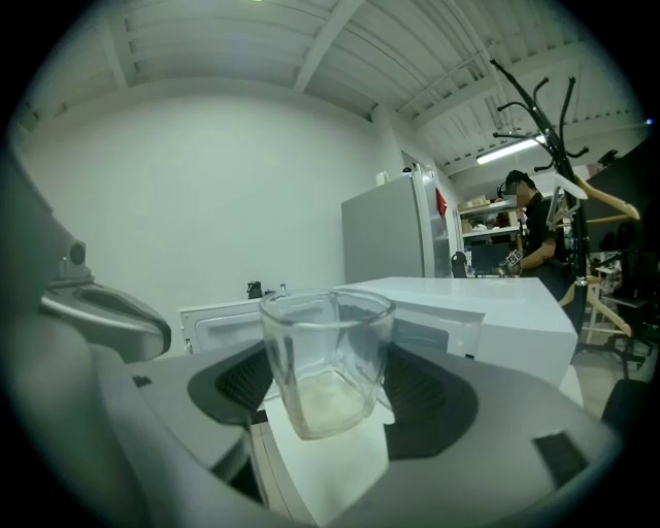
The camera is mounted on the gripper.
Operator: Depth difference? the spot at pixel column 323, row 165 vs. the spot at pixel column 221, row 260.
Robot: about 33.5 centimeters
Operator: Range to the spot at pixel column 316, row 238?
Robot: about 100.7 centimeters
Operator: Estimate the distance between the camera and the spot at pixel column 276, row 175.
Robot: about 89.7 centimeters
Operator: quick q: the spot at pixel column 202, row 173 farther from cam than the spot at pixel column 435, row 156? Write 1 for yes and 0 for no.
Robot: 0
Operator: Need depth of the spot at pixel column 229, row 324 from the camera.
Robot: about 26.2 centimeters
